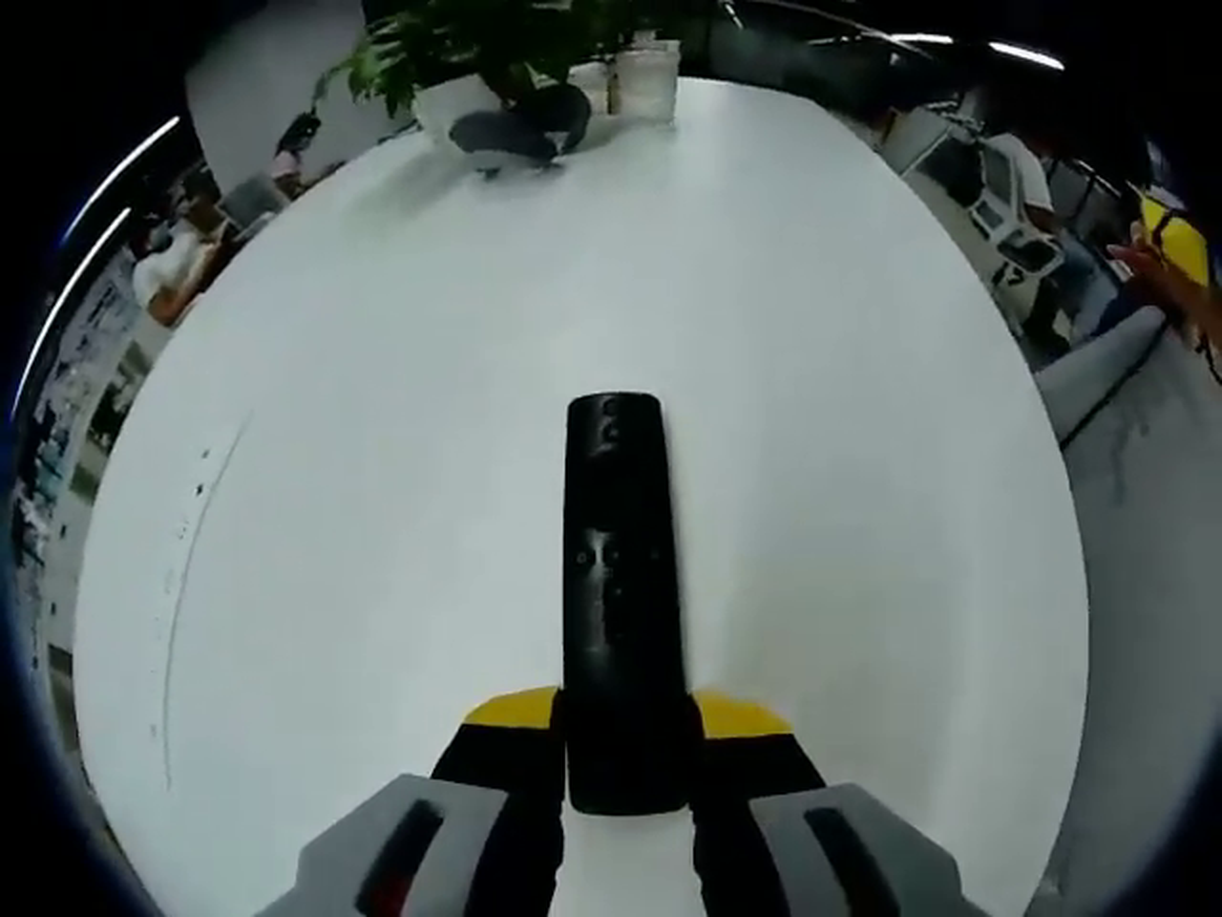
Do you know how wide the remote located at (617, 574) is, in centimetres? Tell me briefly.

For the remote located at (617, 574), the width is 3.7 centimetres.

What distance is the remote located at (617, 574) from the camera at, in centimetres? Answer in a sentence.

The z-distance from the camera to the remote located at (617, 574) is 12.8 centimetres.

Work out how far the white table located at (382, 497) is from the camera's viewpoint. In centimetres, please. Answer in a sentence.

From where the picture was taken, the white table located at (382, 497) is about 15.9 centimetres away.

